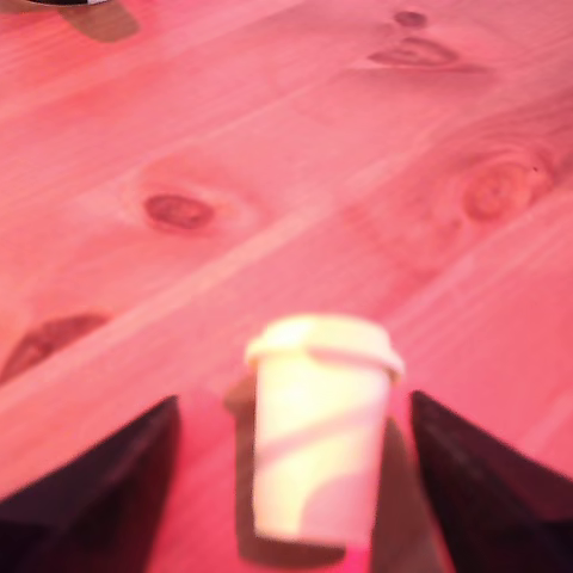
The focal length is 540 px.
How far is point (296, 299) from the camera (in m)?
0.158
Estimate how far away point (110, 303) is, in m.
0.153
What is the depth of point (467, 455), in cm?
9.8
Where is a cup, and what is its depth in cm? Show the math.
Position in the image: (327, 369)
Edge pixels: (318, 544), (327, 314)
Size in the image = sqrt((327 - 318)^2 + (544 - 314)^2) = 230 px
Physical size ≈ 4.4 cm
Distance from the camera = focal length * physical size / size in the image = 540 * 4.4 / 230 = 10.3 cm
